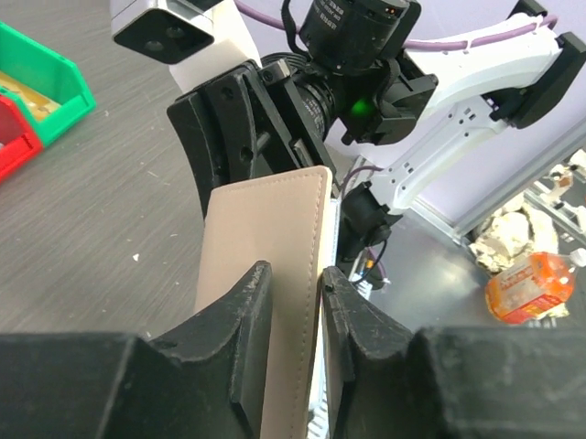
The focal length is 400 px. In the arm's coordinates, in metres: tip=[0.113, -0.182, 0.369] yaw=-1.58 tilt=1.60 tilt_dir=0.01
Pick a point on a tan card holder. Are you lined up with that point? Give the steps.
Tan card holder: pixel (270, 212)
Going straight down, the gripper lands at: (294, 269)
Gap right in the image ≈ -0.011 m
Gap up in the image ≈ 0.025 m
Image right, in the arm's axes = (cos(yaw), sin(yaw)) = (cos(-1.58), sin(-1.58)) = (-0.009, -1.000)
Image up, in the arm's axes = (-sin(yaw), cos(yaw)) = (1.000, -0.009)
Move = gap right × image right + gap up × image up = -0.011 × (-0.009, -1.000) + 0.025 × (1.000, -0.009) = (0.025, 0.011) m
Goal = tip + move = (0.113, -0.182) + (0.025, 0.011) = (0.138, -0.171) m
Length of the move = √(0.025² + 0.011²) = 0.027 m
Lined up (within 0.02 m)? 0.027 ≥ 0.02, so no
